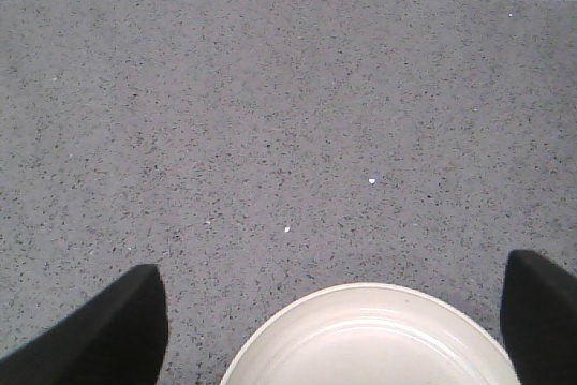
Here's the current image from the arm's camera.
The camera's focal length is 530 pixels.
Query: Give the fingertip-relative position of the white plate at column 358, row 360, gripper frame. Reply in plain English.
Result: Relative to the jaws and in their own frame, the white plate at column 358, row 360 is 21 mm right, 176 mm down and 169 mm forward.
